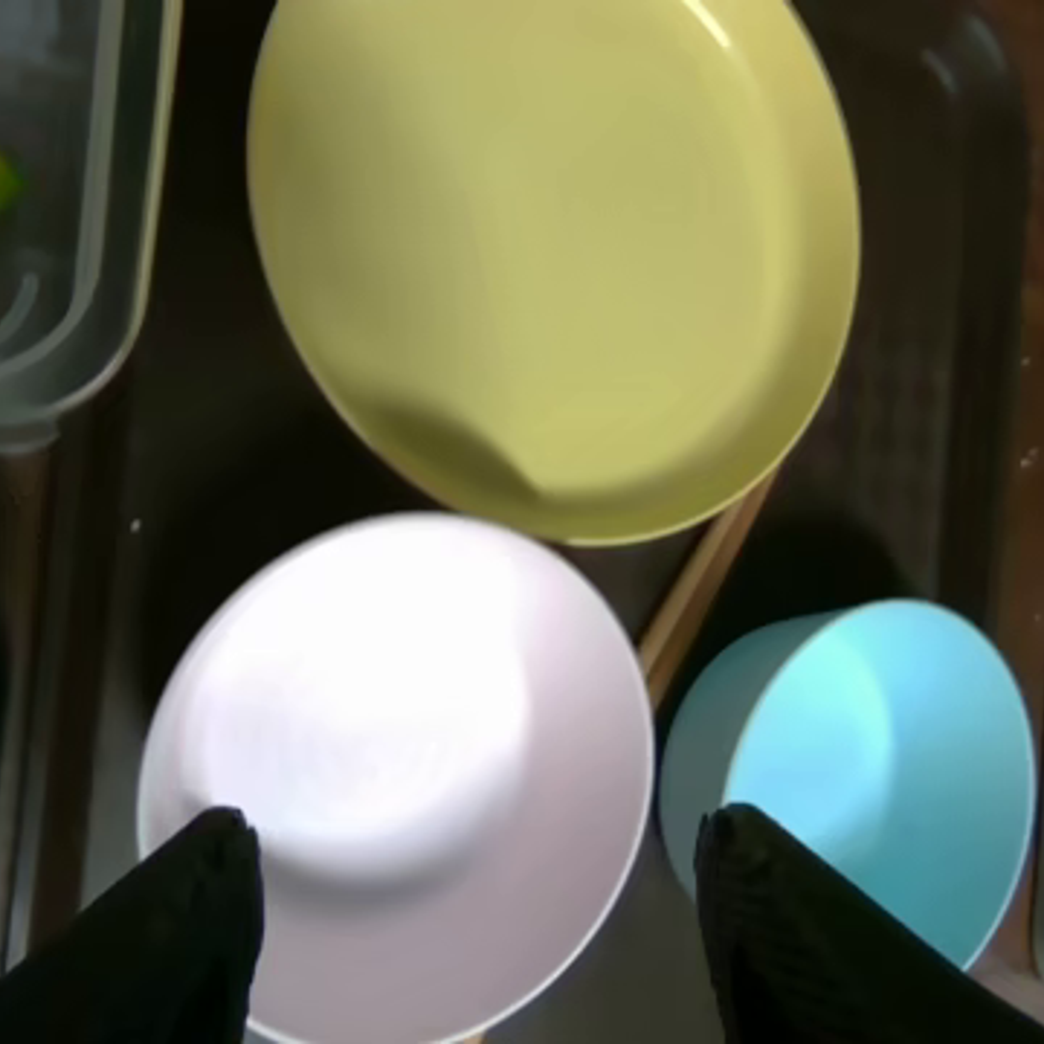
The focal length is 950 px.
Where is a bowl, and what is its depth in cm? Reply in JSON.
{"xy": [854, 726], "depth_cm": 31.4}
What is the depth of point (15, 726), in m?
0.22
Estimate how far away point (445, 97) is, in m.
0.25
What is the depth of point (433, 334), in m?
0.25
